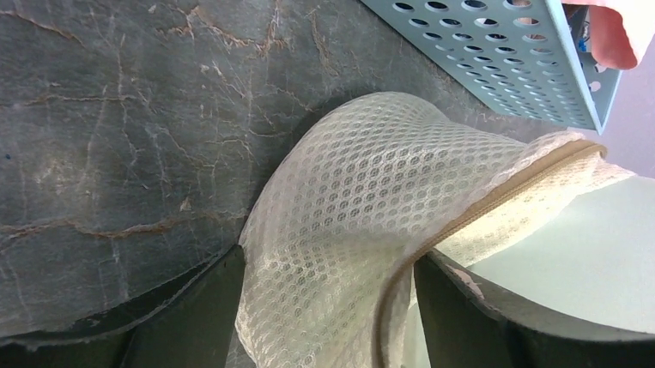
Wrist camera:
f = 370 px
Input: Please estimate how far the pink cloth @ (x=626, y=21) lies ahead of the gripper tips along its pointing axis.
[A] 13.7 centimetres [B] 29.4 centimetres
Output: A
Input: Please say if the pink cloth @ (x=626, y=21) is on the left or right of the tool.
[A] right [B] left
Output: A
Input: Depth reading at the blue basket @ (x=502, y=43)?
[A] 16.4 centimetres [B] 23.0 centimetres
Output: A
Input: left or right of the jaws: the blue basket @ (x=502, y=43)
[A] right [B] left
Output: A
